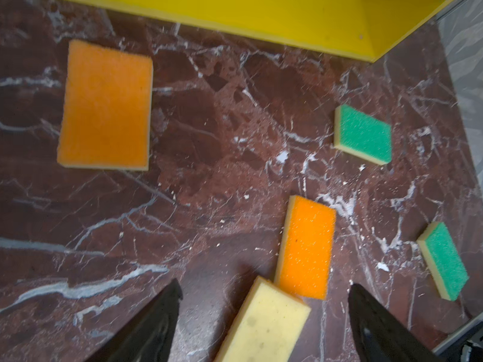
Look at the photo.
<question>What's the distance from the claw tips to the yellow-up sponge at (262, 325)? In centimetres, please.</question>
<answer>14.7 centimetres</answer>
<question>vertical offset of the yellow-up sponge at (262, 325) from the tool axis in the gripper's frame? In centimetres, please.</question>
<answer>down by 13.3 centimetres</answer>
